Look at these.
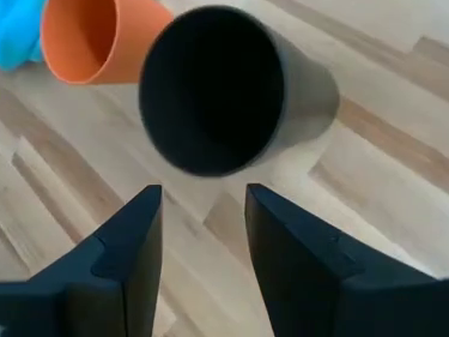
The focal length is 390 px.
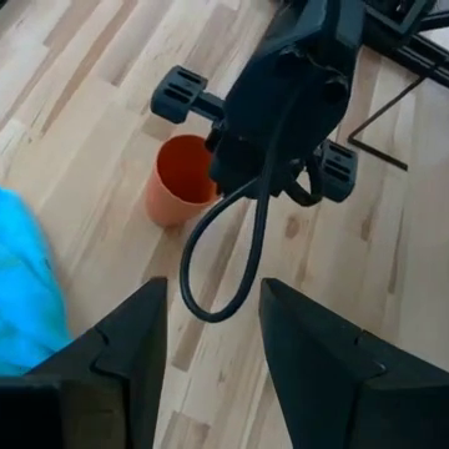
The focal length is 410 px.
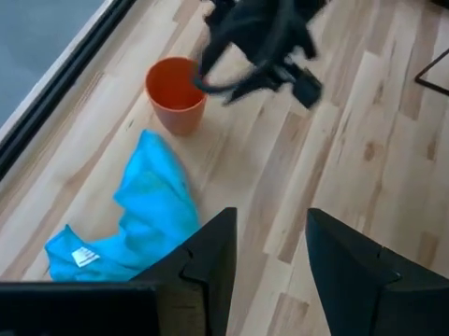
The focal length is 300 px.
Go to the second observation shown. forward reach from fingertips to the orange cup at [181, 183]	37 centimetres
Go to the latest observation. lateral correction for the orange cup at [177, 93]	left
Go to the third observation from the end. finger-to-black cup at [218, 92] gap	14 centimetres
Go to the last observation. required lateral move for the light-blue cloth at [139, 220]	left
